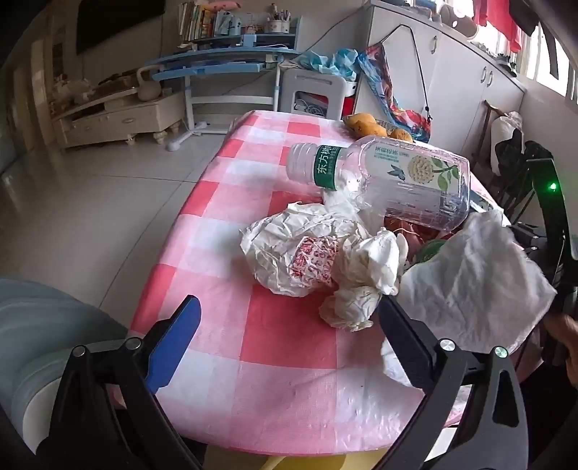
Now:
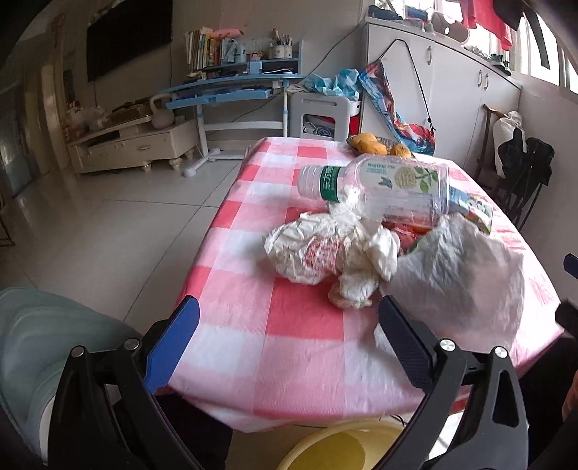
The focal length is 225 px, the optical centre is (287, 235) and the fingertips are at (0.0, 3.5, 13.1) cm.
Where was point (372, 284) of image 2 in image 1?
[375, 301]
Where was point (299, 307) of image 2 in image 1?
[283, 325]
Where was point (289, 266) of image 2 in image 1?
[272, 274]
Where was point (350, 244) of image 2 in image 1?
[350, 249]
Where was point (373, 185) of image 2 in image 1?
[381, 174]
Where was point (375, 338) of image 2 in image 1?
[383, 361]
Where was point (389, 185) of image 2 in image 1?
[401, 177]
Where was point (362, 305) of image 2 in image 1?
[361, 326]
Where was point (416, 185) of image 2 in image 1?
[433, 180]
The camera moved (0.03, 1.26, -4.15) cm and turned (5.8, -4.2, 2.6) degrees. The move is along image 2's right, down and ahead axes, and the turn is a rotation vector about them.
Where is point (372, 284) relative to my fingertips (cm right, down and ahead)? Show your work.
Match in image 1: (375, 301)
Lens distortion: small
With the camera's turn undone = (375, 301) rotated by (-5.8, 4.2, -2.6) degrees = (402, 324)
Shift in y = 324 - 284 = 40 px
Pixels from centre = 324 - 235 = 89 px
Depth = (focal length * move down - pixels from centre * move ahead) / shift = (225 * 1.26 - 89 * (-4.15)) / 40 = (283.5 - (-369.35)) / 40 = 652.85 / 40 = 16.3 cm
Right of the camera ≈ 6.6 cm
Down from the camera ≈ 3.8 cm
From the fingertips = (right, down, depth) - fingertips = (6.6, 3.8, 16.3) - (0.0, 3.5, 13.1) = (6.6, 0.3, 3.2) cm
If I closed now, would that point be between the fingertips? no
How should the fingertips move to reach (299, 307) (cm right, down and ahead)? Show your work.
Match in image 1: (283, 325)
Lens distortion: small
With the camera's turn undone = (283, 325) rotated by (-5.8, 4.2, -2.6) degrees = (305, 353)
Shift in y = 353 - 307 = 46 px
Pixels from centre = 353 - 235 = 118 px
Depth = (focal length * move down - pixels from centre * move ahead) / shift = (225 * 1.26 - 118 * (-4.15)) / 46 = (283.5 - (-489.7)) / 46 = 773.2 / 46 = 16.8 cm
Right of the camera ≈ 0.9 cm
Down from the camera ≈ 5.6 cm
From the fingertips = (right, down, depth) - fingertips = (0.9, 5.6, 16.8) - (0.0, 3.5, 13.1) = (0.9, 2.1, 3.7) cm
If I closed now, would that point be between the fingertips? no
